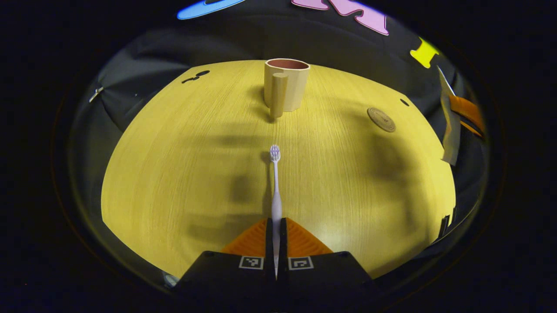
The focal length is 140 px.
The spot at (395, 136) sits 0.25 m from the camera.
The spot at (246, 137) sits 0.21 m from the camera.
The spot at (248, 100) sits 0.26 m from the camera.
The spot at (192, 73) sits 0.36 m from the camera.
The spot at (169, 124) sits 0.22 m from the camera.
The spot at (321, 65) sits 0.43 m from the camera.
